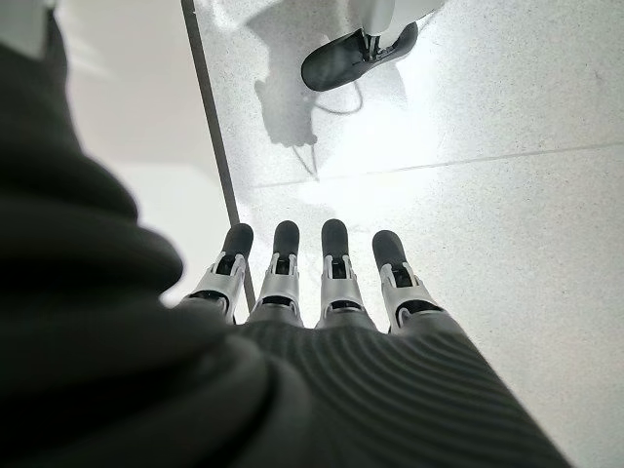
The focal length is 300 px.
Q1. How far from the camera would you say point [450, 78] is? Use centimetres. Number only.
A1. 49.5

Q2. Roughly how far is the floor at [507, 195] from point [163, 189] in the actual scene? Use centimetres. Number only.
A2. 54.0

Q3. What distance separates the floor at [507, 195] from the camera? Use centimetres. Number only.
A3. 52.9

